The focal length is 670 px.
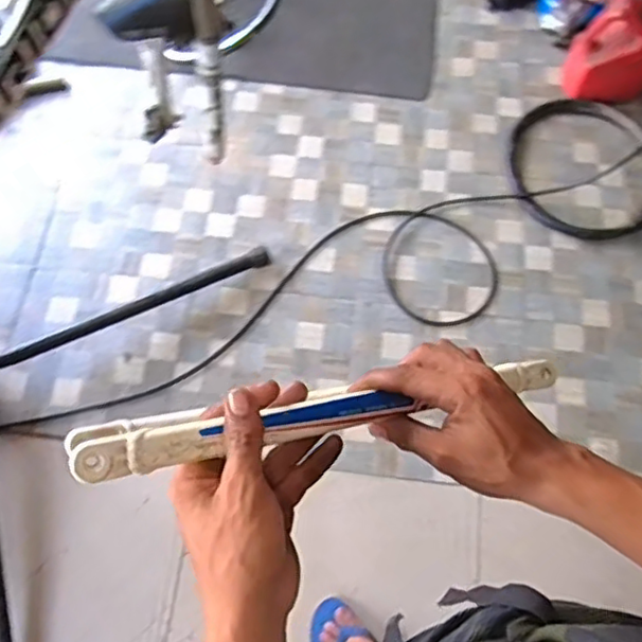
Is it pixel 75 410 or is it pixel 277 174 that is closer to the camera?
pixel 75 410

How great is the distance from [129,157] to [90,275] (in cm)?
34.8

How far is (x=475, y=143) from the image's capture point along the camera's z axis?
173.8 cm

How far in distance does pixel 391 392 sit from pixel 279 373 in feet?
3.46

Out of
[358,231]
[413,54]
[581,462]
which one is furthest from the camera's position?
[413,54]

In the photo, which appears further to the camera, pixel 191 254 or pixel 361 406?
pixel 191 254

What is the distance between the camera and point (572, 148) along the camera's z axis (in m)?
1.70

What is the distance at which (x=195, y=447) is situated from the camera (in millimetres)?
415

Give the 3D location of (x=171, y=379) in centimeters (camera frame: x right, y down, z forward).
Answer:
(-33.2, 12.7, 150.5)

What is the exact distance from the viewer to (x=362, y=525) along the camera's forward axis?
1370 mm

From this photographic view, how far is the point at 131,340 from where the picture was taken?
153.4 cm

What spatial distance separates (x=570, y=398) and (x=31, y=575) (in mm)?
1162

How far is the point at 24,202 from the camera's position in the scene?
1.67 metres

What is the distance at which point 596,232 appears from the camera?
1.62 meters

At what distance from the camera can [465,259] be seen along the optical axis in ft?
5.33

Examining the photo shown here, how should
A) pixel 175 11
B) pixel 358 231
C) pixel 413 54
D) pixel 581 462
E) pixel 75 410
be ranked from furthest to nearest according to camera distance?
pixel 413 54, pixel 358 231, pixel 75 410, pixel 175 11, pixel 581 462

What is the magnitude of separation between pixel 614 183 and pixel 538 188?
21.1 centimetres

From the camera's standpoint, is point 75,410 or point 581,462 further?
point 75,410

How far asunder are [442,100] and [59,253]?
1076 millimetres

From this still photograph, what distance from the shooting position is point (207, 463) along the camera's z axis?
0.42m

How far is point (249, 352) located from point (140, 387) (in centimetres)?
25.0

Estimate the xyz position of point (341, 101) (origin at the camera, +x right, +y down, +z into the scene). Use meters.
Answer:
(0.058, -0.605, 1.801)

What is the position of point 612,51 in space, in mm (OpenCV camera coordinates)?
(733, -678, 1631)
